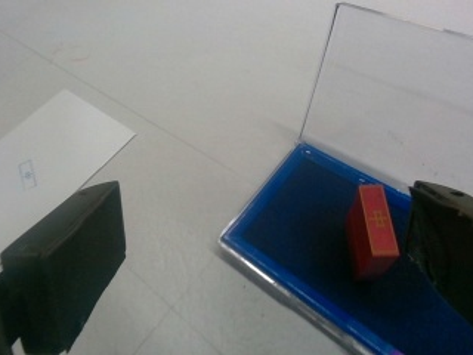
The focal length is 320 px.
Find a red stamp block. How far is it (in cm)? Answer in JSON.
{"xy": [373, 230], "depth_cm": 13.2}
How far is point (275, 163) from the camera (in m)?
0.223
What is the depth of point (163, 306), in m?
0.183
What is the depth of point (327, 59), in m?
0.271
